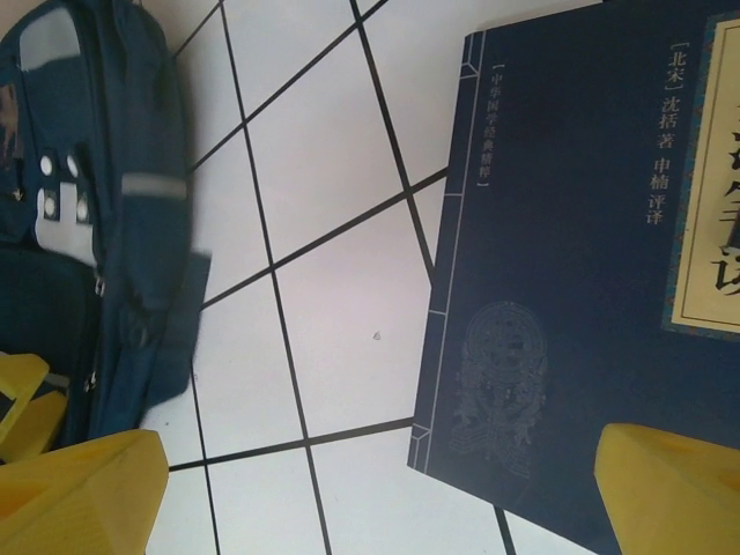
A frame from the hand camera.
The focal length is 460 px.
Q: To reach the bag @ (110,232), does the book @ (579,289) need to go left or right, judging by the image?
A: left
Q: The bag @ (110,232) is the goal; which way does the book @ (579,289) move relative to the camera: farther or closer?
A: farther
